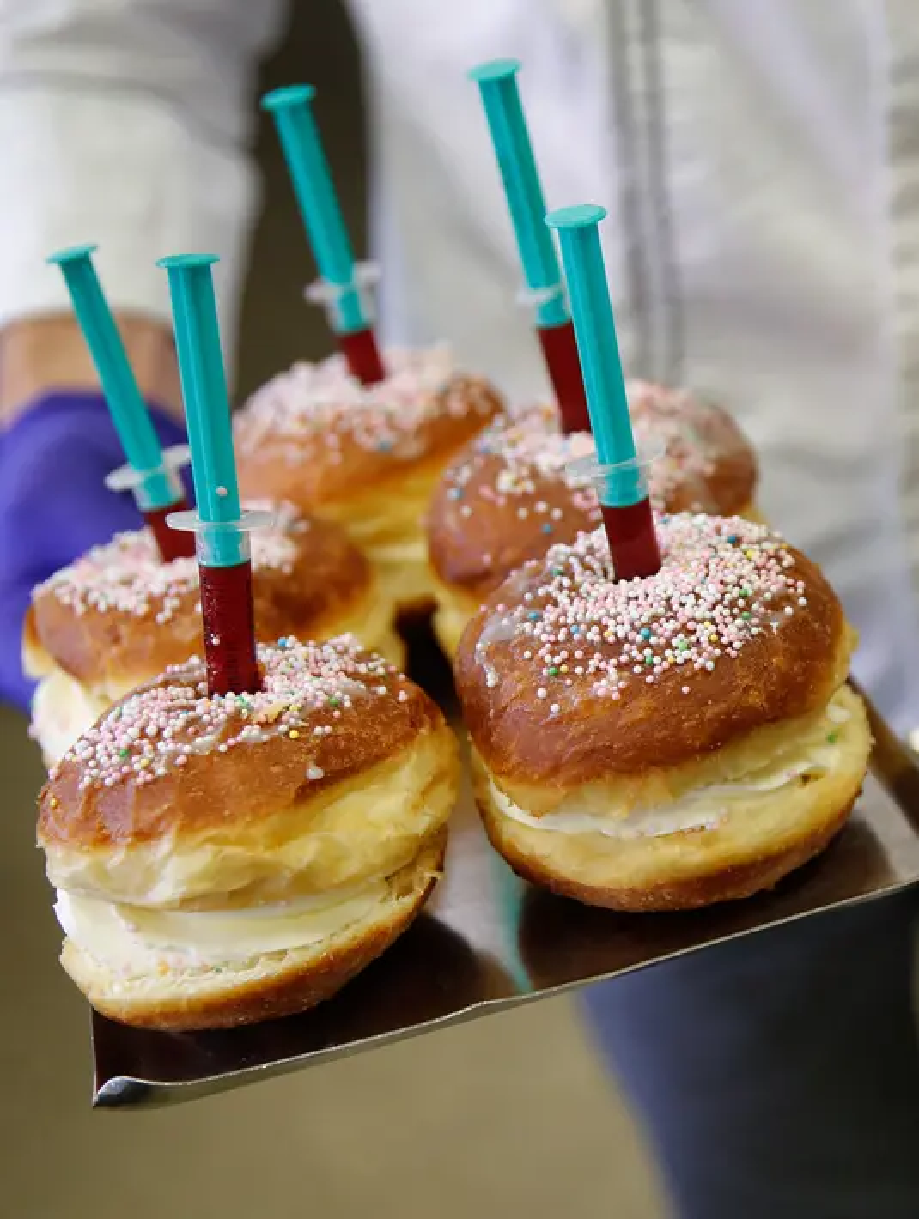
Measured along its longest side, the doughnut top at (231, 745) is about 8.1 centimetres.
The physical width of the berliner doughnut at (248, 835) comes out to 9.2 centimetres.
